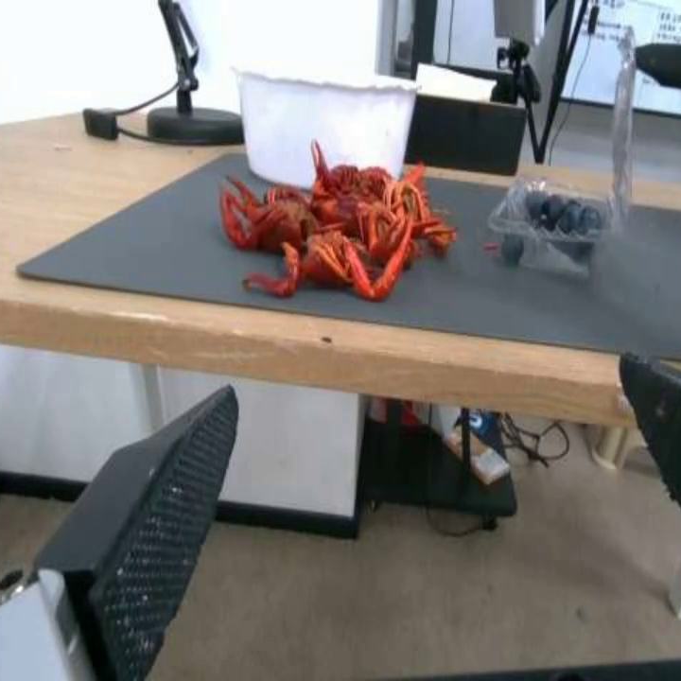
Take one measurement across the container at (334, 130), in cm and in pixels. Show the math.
Physical span ≈ 18.4 cm
Edges: (244, 127), (408, 134)
Span in the image = sqrt((408 - 244)^2 + (134 - 127)^2) = 164 px
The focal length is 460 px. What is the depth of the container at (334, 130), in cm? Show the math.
Distance = focal length * physical span / span in the image = 460 * 18.4 / 164 = 51.6 cm
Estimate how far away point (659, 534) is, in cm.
130.0
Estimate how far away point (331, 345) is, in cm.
25.8
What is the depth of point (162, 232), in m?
0.368
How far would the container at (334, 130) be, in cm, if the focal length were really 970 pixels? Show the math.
Distance = focal length * physical span / span in the image = 970 * 18.4 / 164 = 108.8 cm
